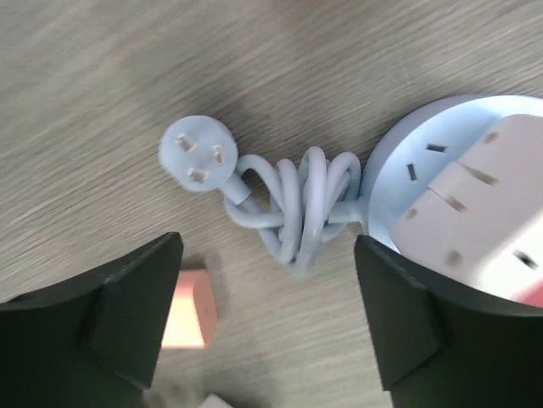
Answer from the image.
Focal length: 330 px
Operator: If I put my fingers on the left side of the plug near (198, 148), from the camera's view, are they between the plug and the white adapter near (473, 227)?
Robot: no
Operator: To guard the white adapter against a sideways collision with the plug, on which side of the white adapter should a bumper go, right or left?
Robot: left
